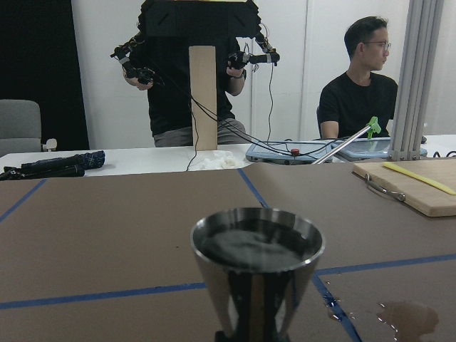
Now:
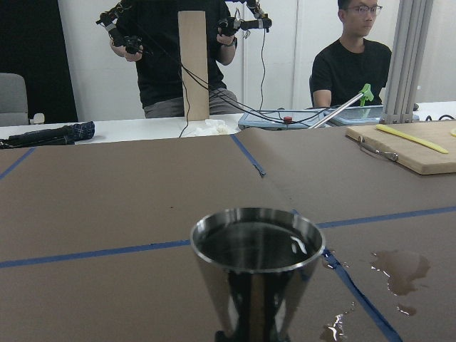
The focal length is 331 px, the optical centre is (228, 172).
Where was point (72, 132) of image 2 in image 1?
[82, 161]
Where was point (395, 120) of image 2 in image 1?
[402, 156]
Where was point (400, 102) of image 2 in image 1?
[407, 138]
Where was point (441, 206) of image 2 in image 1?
[449, 252]
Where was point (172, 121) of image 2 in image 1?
[180, 150]
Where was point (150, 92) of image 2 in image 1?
[160, 121]
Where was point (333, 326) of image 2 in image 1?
out of view
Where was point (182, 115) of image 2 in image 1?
[191, 144]
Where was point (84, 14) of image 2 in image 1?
[98, 44]
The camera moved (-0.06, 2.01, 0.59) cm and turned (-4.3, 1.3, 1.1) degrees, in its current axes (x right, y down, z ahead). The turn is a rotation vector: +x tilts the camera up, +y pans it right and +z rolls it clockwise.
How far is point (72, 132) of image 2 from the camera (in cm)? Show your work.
Same point in image 1: (82, 161)
Lens distortion: small
Corrected for the turn = (82, 161) rotated by (4.3, -1.3, -1.1) degrees = (72, 139)
Shift in y = 139 - 132 = 7 px, too small to triangulate
Depth ≈ 101.8 cm
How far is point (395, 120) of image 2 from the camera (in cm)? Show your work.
Same point in image 1: (402, 156)
Lens distortion: small
Corrected for the turn = (402, 156) rotated by (4.3, -1.3, -1.1) degrees = (393, 128)
Shift in y = 128 - 120 = 8 px, too small to triangulate
Depth ≈ 76.3 cm
